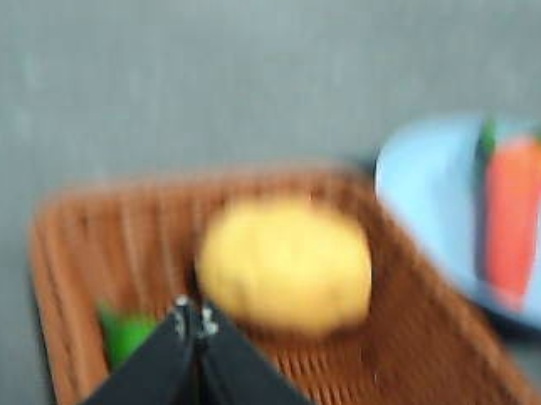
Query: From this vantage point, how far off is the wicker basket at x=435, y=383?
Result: 36.7 centimetres.
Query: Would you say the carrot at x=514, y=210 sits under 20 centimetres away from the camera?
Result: No.
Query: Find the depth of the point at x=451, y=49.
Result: 73.7 centimetres.
